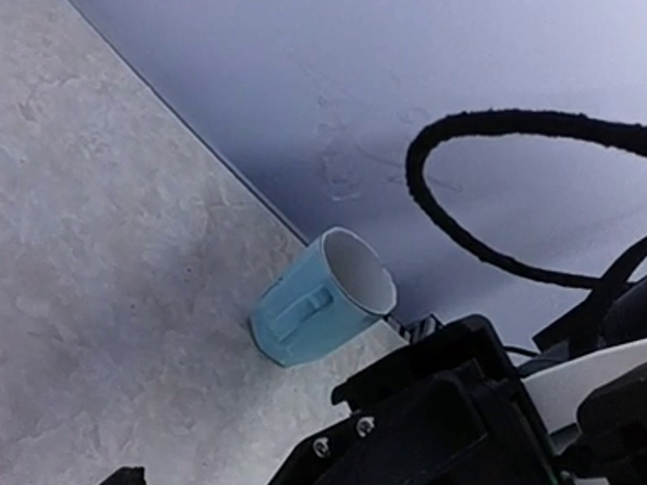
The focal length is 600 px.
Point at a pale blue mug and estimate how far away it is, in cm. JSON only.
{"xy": [336, 290], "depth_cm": 43.9}
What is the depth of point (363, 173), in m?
0.70
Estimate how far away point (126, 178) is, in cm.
49.5
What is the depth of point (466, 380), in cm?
15.6
